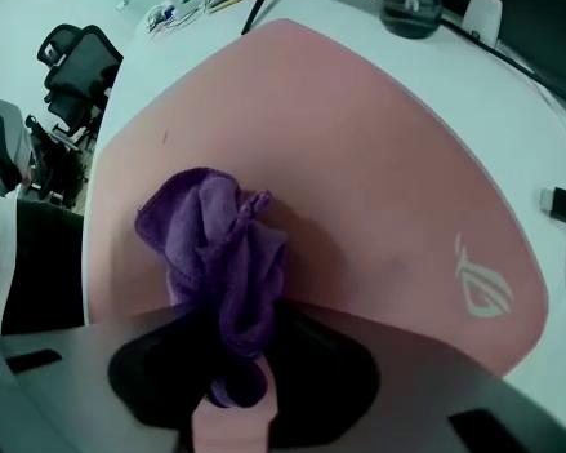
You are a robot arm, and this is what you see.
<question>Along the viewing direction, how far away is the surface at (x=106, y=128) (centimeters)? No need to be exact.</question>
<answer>28 cm</answer>
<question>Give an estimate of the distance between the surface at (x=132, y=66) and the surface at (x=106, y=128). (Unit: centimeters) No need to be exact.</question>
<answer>30 cm</answer>
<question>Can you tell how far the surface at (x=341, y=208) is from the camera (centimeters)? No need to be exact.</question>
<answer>13 cm</answer>
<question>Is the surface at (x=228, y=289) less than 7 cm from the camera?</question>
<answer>No</answer>
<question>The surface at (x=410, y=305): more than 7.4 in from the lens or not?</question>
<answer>No</answer>
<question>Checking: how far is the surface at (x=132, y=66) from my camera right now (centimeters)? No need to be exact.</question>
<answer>36 cm</answer>
